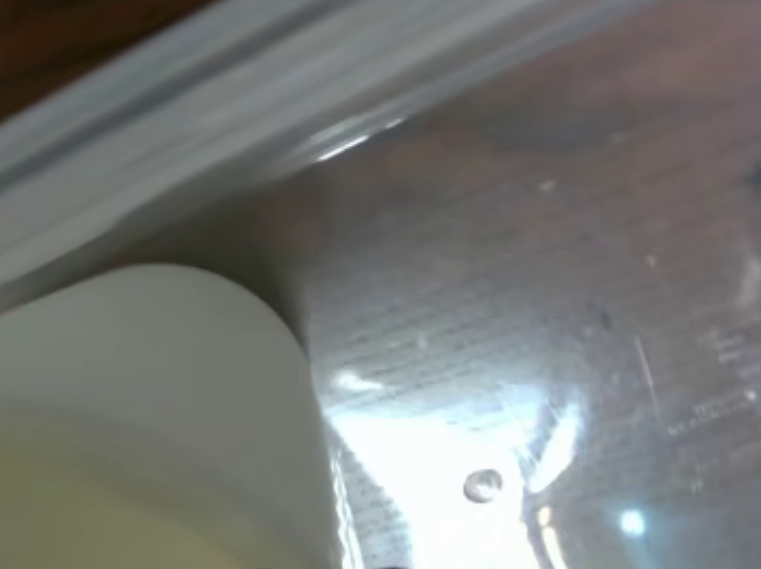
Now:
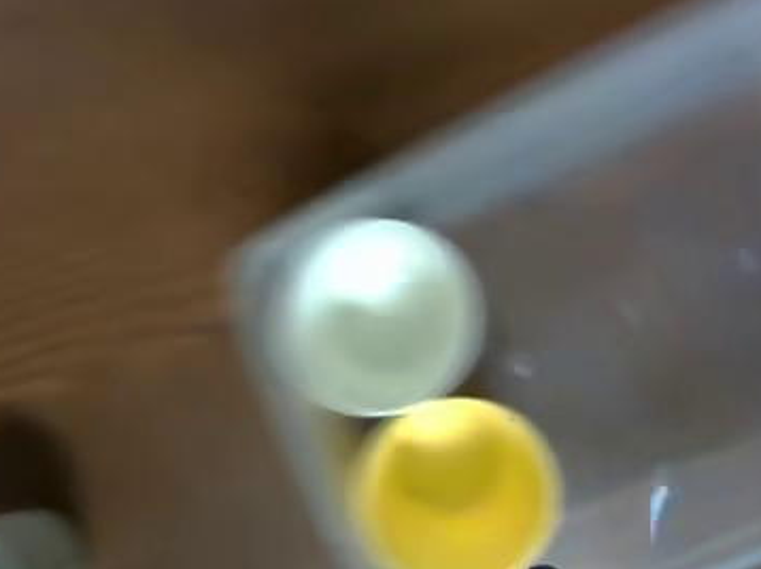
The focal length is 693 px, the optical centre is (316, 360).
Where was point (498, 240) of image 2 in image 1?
[413, 207]
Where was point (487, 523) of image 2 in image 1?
out of view
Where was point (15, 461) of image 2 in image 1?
out of view
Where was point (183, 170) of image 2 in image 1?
out of view
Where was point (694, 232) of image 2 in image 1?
out of view
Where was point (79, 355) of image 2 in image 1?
out of view
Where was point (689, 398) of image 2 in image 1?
out of view
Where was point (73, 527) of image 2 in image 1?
out of view
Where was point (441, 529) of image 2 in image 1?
out of view
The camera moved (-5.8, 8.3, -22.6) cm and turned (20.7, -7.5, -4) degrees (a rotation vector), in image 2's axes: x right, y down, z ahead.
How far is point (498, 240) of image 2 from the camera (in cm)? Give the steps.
In image 1: (413, 207)
Lens distortion: small
With the camera's turn undone = (413, 207) rotated by (-20.7, 7.5, 4) degrees = (509, 470)
Parallax in y = 470 - 240 = 230 px
Pixels from centre = 470 - 360 = 110 px
Depth = (focal length * move down - pixels from centre * move ahead) / parallax = (693 * 8.3 - 110 * (-22.6)) / 230 = (5751.9 - (-2486)) / 230 = 8237.9 / 230 = 35.8 cm
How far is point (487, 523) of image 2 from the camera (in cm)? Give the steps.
In image 1: out of view, so can't triangulate
Estimated depth: about 29.2 cm
